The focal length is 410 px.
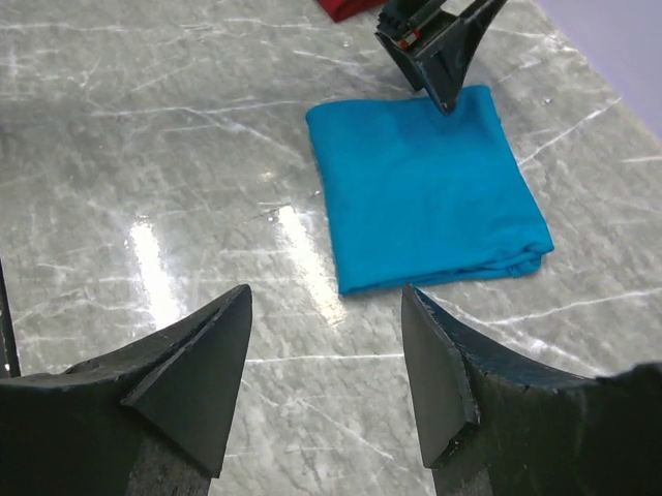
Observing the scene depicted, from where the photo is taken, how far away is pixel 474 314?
1.266 ft

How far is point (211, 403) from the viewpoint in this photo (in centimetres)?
10.3

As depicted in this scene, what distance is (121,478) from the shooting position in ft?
0.219

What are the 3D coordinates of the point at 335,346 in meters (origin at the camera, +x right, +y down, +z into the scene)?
(-0.003, 0.092, 0.370)

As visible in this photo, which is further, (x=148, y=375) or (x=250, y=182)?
(x=250, y=182)

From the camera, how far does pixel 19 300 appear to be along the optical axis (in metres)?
0.376

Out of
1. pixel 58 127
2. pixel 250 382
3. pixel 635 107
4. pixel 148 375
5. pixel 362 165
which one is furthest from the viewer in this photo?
pixel 635 107

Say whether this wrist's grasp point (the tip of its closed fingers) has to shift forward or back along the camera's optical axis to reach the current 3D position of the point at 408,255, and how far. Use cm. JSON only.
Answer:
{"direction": "forward", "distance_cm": 22.9}

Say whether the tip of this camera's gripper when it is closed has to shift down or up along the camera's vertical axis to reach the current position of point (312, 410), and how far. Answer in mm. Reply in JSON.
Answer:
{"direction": "down", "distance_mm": 124}

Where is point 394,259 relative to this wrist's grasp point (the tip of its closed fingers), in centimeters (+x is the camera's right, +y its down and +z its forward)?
(5.6, -0.6, 22.7)

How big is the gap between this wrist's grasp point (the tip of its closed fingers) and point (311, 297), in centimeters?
24.0

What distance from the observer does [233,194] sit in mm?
424

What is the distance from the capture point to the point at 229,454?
335 millimetres

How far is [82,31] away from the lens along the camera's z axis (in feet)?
1.648

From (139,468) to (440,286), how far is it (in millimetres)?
351

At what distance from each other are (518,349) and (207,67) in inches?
18.23

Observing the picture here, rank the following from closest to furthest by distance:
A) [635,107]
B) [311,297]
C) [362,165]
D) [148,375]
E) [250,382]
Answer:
1. [148,375]
2. [250,382]
3. [311,297]
4. [362,165]
5. [635,107]

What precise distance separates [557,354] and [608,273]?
0.106m

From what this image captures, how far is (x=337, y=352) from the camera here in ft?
1.209

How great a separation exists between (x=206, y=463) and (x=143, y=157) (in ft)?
1.348

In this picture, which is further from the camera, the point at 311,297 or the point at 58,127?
the point at 58,127

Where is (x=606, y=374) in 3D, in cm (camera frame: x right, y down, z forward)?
(24.5, 11.8, 36.9)

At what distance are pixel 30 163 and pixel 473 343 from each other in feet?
1.662

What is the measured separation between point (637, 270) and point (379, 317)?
27.0cm

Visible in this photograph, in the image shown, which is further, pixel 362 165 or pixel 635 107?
pixel 635 107

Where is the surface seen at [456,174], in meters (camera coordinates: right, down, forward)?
(0.124, -0.076, 0.431)

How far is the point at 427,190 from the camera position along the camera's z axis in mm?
419
